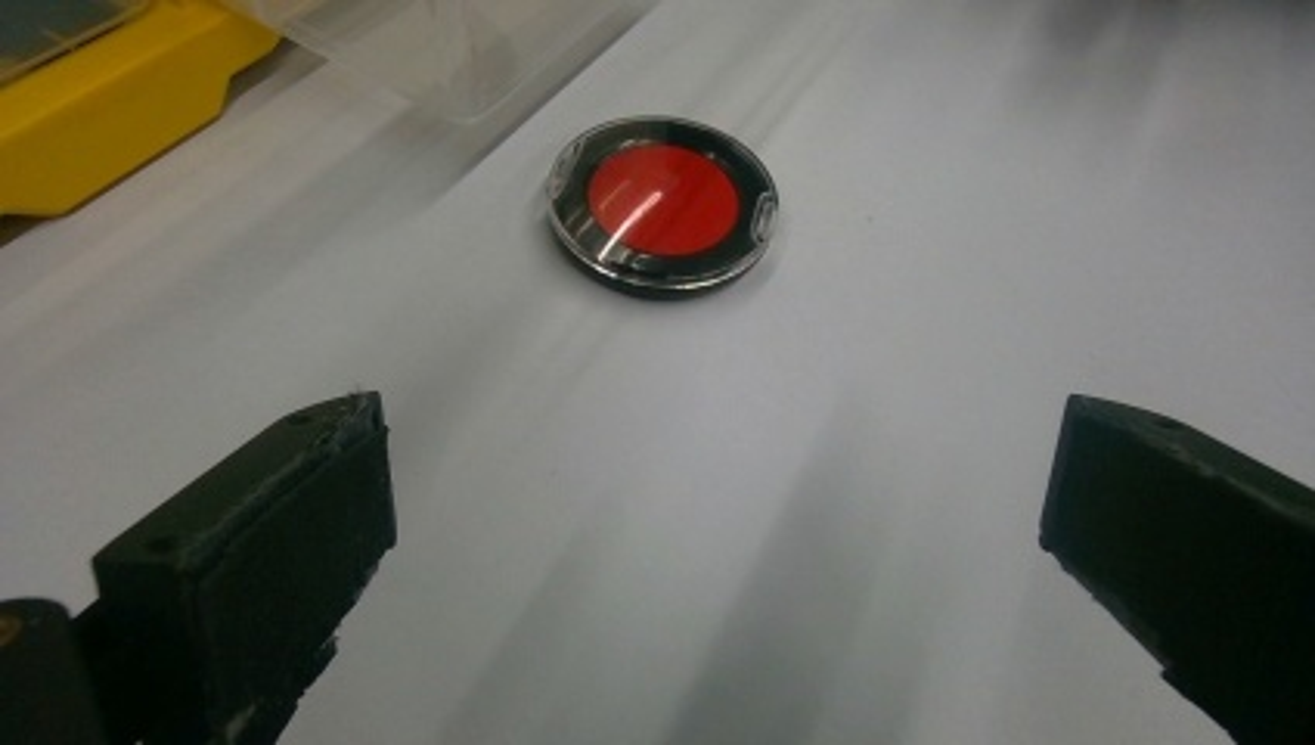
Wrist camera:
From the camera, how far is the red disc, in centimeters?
around 18.4 cm
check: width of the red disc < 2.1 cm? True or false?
false
